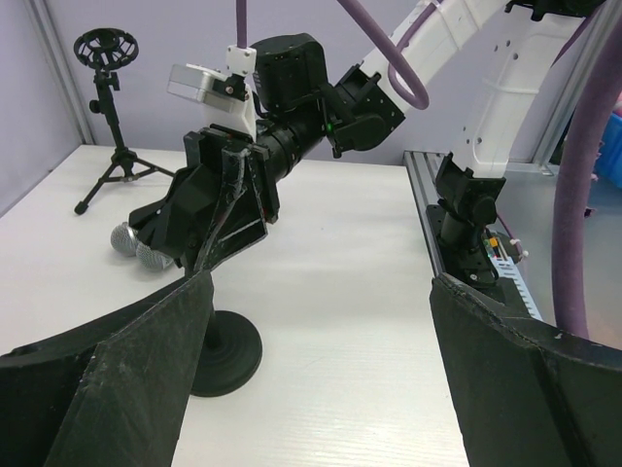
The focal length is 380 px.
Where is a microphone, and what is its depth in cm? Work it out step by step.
Position in the image: (123, 238)
Edge pixels: (114, 229), (135, 250)
Size in pixels = √((135 − 114)² + (250 − 229)²) = 30 px
True size ≈ 4.3 cm
Distance = focal length × true size ÷ size in pixels = 380 × 4.3 ÷ 30 = 54.5 cm
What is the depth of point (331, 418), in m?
0.40
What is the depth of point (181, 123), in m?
0.83
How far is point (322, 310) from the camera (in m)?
0.51
